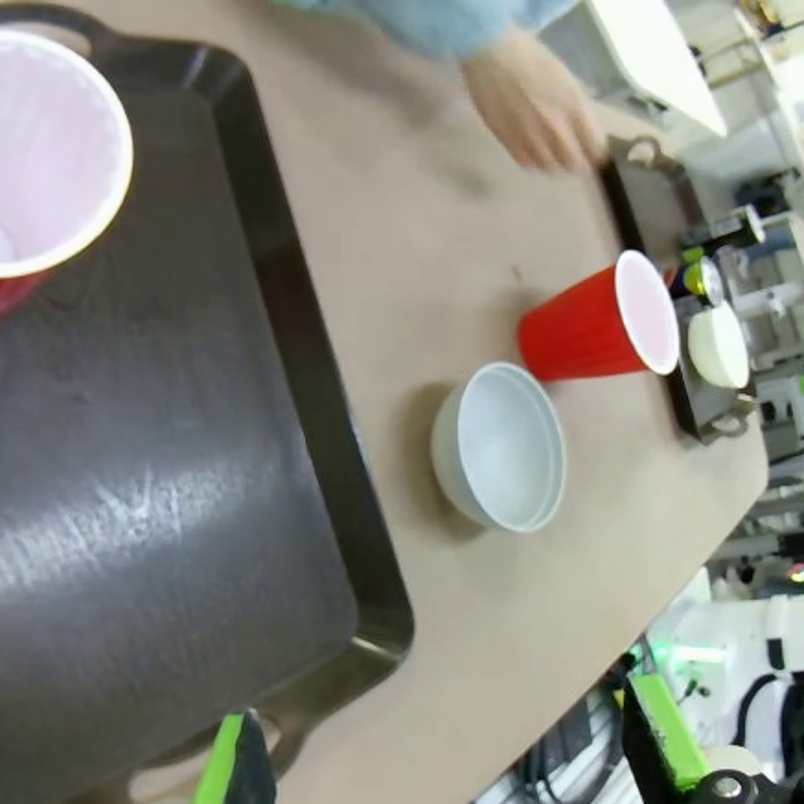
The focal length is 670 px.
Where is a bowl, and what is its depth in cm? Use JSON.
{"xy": [497, 442], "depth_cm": 47.2}
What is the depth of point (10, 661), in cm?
24.8
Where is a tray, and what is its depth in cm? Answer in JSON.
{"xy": [109, 538], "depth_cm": 29.6}
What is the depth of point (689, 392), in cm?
71.8
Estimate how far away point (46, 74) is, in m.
0.193
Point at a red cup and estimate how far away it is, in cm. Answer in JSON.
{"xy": [608, 326], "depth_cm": 45.3}
